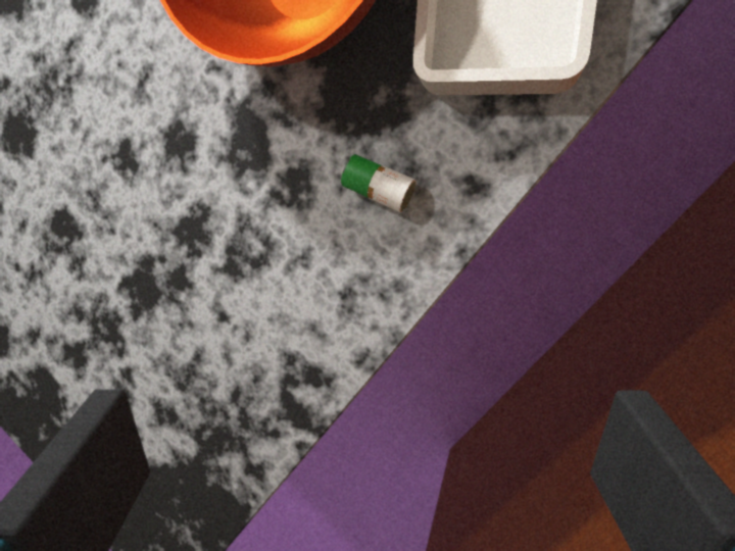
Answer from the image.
Query: closest to cam between point x=476, y=443 and the battery at x=378, y=183? Return JSON.
Result: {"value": "battery at x=378, y=183"}
Query: Out of point x=101, y=379 and point x=619, y=163, which one is the farther away? Return JSON.
Result: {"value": "point x=619, y=163"}
Query: Looking at this photo, what's the depth of point x=498, y=394? In centimeters, please. Return JSON.
Result: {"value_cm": 108.1}
Query: depth check: point x=134, y=544 vs point x=445, y=44, which is farther
Return JSON.
Result: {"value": "point x=134, y=544"}
Query: How far back from the lens is point x=223, y=172? In centimeters, please. Return JSON.
Result: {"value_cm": 37.9}
Query: Not the pixel distance, the real one: how far is point x=619, y=163 from the battery at x=378, y=183? In centimeters, please. Return JSON.
Result: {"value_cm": 84.6}
